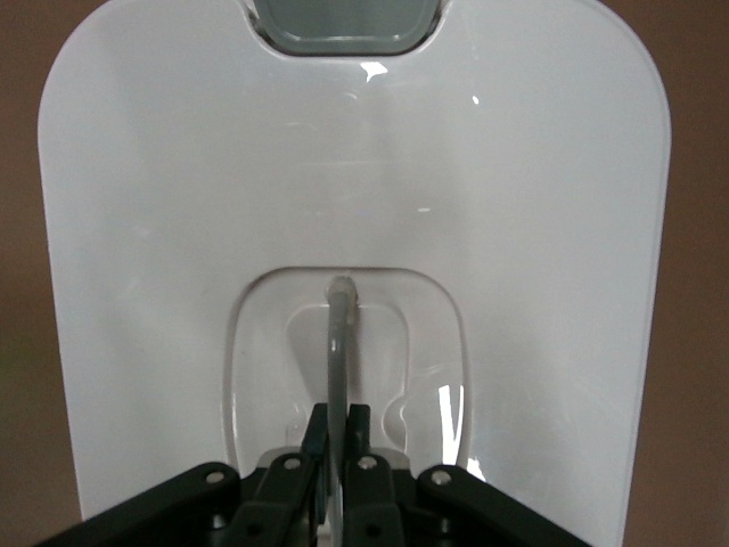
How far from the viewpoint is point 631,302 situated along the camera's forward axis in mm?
164

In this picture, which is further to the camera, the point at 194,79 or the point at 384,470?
the point at 194,79

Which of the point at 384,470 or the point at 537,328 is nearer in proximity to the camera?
the point at 384,470

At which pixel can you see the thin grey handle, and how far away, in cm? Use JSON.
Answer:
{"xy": [337, 342], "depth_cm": 16.1}

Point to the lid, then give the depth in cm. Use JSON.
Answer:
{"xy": [170, 228], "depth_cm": 17.0}

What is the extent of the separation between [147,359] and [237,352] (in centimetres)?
3.6

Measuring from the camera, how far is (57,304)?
0.572 ft

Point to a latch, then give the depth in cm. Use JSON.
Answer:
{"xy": [342, 30], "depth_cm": 15.2}

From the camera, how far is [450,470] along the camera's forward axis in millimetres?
112

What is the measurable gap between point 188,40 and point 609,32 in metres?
0.144

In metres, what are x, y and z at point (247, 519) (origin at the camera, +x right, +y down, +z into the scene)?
(-0.024, 0.049, 0.089)

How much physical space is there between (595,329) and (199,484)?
0.144 metres

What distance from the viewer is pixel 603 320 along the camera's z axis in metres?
0.166

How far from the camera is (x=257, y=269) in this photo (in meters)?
0.172

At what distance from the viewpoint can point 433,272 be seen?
168 millimetres

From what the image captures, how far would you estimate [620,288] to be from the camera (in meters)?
0.163

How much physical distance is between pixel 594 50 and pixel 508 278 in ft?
0.270

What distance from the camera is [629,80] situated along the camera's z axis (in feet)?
0.487

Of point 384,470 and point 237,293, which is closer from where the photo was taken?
point 384,470

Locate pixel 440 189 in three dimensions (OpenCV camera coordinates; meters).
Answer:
(0.026, -0.032, 0.160)
